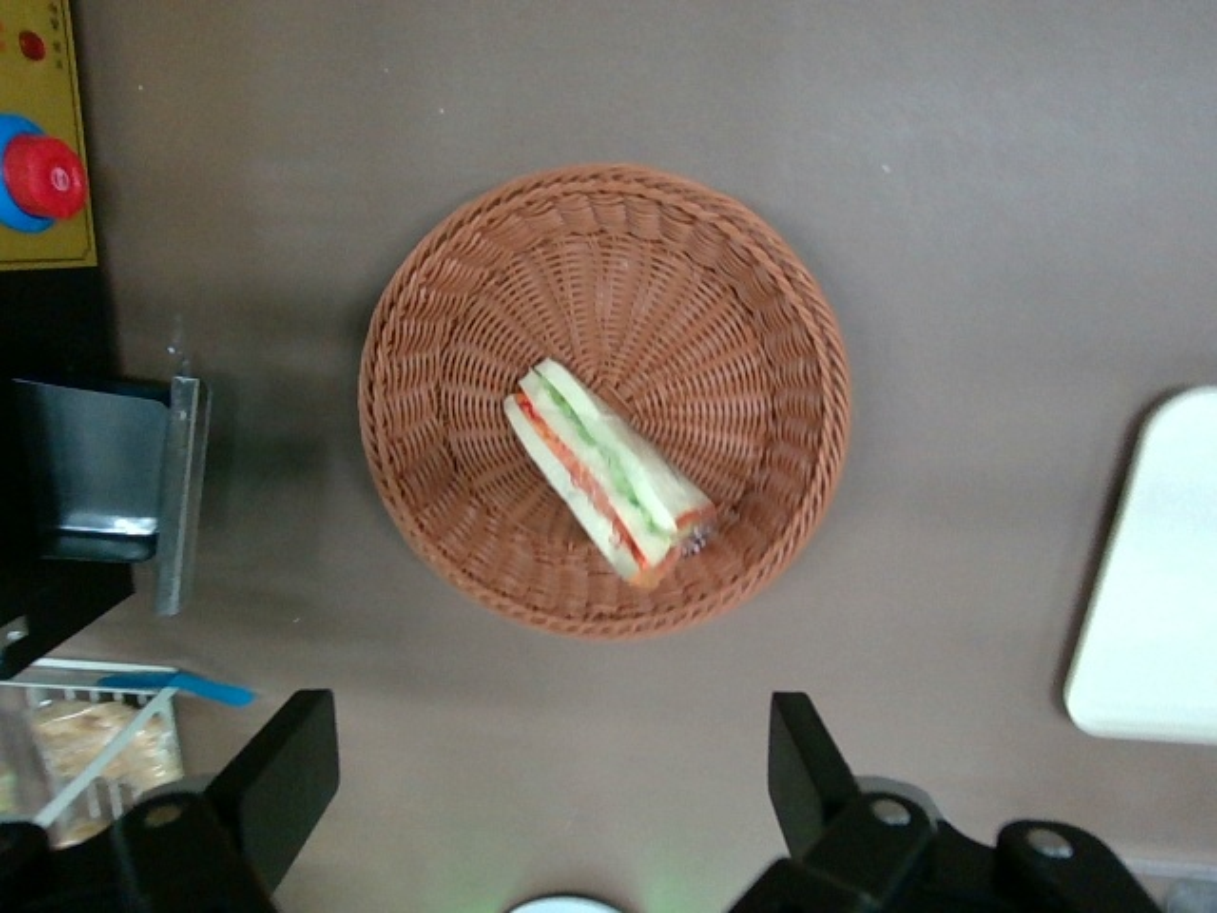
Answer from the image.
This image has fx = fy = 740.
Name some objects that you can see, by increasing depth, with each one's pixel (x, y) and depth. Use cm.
1. sandwich: [632, 503], 40.1 cm
2. black machine with yellow panel: [56, 320], 43.1 cm
3. brown wicker basket: [670, 297], 45.1 cm
4. white cutting board: [1145, 660], 53.5 cm
5. packaged bread: [69, 735], 55.8 cm
6. white wire basket: [67, 777], 56.9 cm

